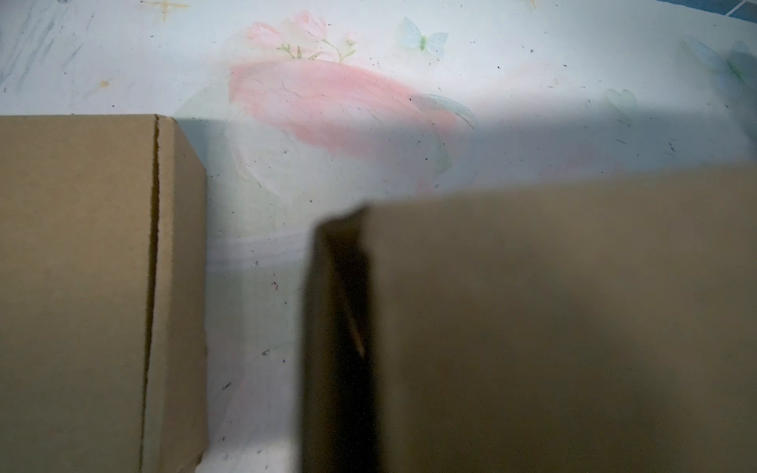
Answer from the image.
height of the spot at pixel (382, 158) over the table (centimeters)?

The spot at pixel (382, 158) is 0.0 cm above the table.

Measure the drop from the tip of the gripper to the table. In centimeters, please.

To bring its tips level with the table, the hand must descend 5.2 cm.

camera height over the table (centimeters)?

The lens's height over the table is 15.5 cm.

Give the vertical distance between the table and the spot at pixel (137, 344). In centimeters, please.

Relative to the table, the height of the spot at pixel (137, 344) is 4.1 cm.

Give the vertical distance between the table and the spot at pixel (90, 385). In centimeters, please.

Relative to the table, the height of the spot at pixel (90, 385) is 4.1 cm.

